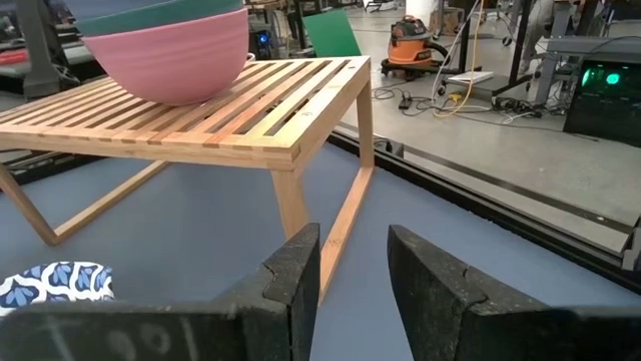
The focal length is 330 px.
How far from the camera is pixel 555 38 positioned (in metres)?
2.128

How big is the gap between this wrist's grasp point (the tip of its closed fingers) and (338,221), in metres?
0.292

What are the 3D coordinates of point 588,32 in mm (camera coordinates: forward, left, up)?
(2105, -1740, 978)

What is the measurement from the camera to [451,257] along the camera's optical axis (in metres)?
0.077

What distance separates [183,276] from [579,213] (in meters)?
1.694

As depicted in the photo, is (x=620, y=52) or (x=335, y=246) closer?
(x=335, y=246)

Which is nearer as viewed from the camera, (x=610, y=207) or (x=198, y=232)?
(x=198, y=232)

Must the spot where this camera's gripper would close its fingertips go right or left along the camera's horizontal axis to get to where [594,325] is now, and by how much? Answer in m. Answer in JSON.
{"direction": "right", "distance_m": 0.018}

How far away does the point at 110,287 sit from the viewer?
0.315m

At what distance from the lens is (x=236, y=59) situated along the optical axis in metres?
0.308

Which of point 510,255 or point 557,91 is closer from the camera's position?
point 510,255

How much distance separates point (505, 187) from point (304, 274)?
1.837 metres

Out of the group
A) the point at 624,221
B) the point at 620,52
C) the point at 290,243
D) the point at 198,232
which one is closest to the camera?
the point at 290,243

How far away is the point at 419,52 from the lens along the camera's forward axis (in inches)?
114.45

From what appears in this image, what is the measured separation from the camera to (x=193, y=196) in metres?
0.499

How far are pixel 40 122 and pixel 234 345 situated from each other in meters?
0.415

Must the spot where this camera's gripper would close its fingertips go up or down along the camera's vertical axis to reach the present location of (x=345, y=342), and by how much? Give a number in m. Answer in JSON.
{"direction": "down", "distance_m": 0.118}

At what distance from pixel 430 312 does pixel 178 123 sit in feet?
0.874

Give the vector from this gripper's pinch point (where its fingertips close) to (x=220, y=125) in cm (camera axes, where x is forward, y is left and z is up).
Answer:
(16.9, 10.0, 6.6)

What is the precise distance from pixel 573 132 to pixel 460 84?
2.883 ft

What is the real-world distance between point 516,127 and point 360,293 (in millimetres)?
2349

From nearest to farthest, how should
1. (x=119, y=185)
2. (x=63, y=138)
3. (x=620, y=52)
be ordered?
(x=63, y=138)
(x=119, y=185)
(x=620, y=52)

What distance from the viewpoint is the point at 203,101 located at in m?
0.327

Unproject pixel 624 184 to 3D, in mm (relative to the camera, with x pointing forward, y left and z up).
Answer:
(1593, -1497, -16)

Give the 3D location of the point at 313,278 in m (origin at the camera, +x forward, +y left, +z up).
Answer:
(0.085, 0.003, -0.025)

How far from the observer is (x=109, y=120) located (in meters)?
0.306

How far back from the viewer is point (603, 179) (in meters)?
1.632
